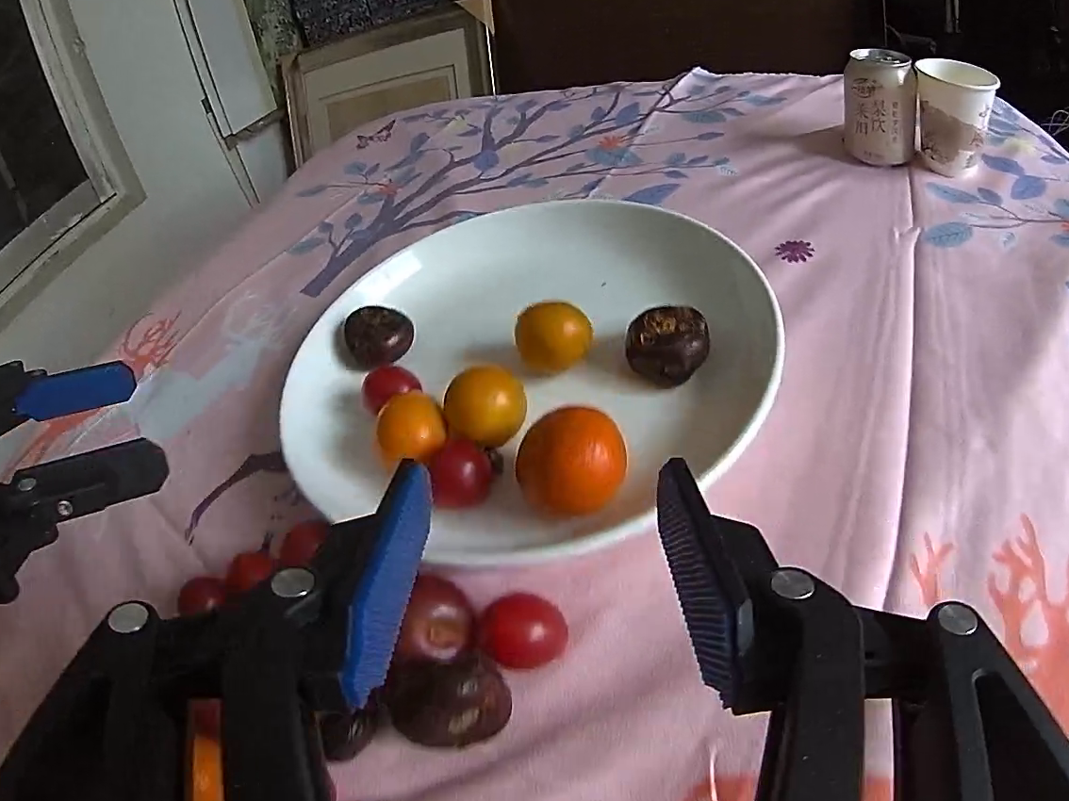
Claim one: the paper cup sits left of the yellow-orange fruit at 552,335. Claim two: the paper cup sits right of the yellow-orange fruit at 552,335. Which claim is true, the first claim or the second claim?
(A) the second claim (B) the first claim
A
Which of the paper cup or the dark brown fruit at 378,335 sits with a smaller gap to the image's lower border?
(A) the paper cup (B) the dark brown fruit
B
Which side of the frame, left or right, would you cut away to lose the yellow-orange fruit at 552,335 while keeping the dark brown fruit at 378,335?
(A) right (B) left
A
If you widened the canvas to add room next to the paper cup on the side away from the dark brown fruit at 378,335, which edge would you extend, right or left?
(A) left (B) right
B
